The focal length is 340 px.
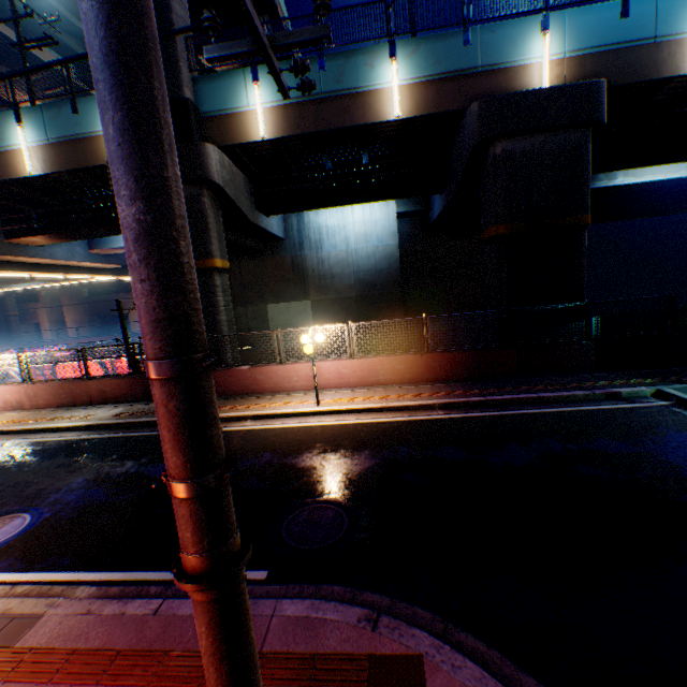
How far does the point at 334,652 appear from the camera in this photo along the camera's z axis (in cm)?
325

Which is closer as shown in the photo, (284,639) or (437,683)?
(437,683)

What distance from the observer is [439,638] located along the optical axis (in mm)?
3471

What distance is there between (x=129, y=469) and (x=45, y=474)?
6.84 ft

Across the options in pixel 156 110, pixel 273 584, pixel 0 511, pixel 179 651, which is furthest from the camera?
pixel 0 511

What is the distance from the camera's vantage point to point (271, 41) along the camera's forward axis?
2.75 m

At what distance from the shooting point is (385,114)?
12578 mm

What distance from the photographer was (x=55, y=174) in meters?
14.3

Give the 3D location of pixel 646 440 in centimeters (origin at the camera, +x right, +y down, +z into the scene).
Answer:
(610, 195, 691)

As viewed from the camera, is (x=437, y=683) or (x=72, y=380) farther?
(x=72, y=380)

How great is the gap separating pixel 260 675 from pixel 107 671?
316 centimetres

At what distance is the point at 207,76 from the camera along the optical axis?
12938 millimetres

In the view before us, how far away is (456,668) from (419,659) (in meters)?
0.32

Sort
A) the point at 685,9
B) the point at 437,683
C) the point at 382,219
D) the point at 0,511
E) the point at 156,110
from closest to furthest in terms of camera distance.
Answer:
the point at 156,110 < the point at 437,683 < the point at 0,511 < the point at 685,9 < the point at 382,219

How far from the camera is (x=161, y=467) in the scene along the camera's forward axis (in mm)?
7883

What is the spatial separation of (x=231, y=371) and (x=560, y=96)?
14.4 m

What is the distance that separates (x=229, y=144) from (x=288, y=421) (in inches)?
428

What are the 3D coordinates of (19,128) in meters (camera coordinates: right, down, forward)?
(-13.04, -8.67, 13.84)

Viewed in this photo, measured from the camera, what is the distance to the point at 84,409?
500 inches

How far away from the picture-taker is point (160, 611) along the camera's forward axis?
388cm

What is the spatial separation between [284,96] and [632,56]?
15080mm

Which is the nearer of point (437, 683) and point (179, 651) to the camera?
point (437, 683)

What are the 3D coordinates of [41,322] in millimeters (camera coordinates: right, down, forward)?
(-53661, -3717, 61000)
